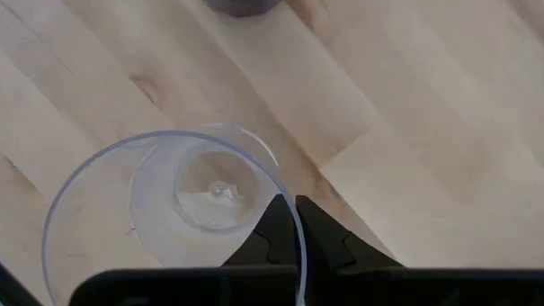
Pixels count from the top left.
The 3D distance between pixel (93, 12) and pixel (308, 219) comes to 17.0 cm.
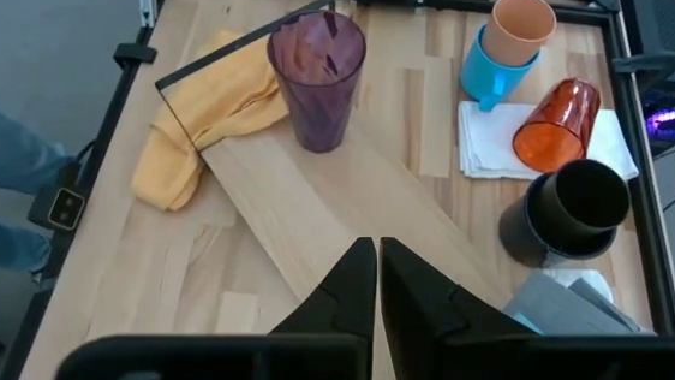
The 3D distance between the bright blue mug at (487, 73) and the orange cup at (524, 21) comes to 7.9 cm.
